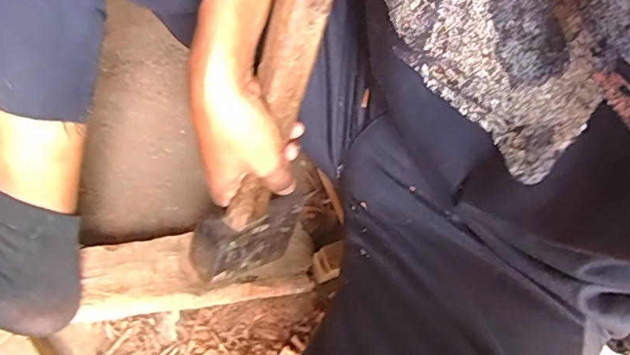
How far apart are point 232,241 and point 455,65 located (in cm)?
22.3

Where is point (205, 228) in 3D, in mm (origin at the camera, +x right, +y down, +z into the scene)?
(-89, 41, 424)

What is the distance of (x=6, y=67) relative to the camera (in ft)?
1.241

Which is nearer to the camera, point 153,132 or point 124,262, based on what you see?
point 124,262

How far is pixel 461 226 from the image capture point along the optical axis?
34.4 cm

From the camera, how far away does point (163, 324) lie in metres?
0.568

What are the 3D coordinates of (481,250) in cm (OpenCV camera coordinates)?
(10.1, 4.4, 33.5)

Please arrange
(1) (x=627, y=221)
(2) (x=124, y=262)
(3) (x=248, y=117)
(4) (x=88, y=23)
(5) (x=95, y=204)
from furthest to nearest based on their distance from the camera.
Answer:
1. (5) (x=95, y=204)
2. (2) (x=124, y=262)
3. (4) (x=88, y=23)
4. (3) (x=248, y=117)
5. (1) (x=627, y=221)

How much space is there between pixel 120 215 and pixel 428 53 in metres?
0.440

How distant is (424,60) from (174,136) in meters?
0.420

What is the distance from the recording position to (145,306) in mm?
534

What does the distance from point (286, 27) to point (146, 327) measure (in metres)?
0.381

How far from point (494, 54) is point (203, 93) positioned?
169 millimetres

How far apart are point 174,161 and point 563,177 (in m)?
0.473

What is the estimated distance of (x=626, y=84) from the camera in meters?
0.221

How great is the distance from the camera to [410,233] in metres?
0.352

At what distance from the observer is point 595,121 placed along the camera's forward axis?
24.4cm

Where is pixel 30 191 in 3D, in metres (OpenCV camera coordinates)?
(-0.230, 0.011, 0.414)

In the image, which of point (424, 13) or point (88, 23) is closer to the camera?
point (424, 13)

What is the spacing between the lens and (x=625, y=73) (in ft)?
0.712

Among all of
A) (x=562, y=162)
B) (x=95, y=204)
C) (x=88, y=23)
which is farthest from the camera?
(x=95, y=204)

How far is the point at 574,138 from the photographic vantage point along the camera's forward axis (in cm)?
25.5

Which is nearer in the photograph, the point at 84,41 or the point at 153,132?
the point at 84,41
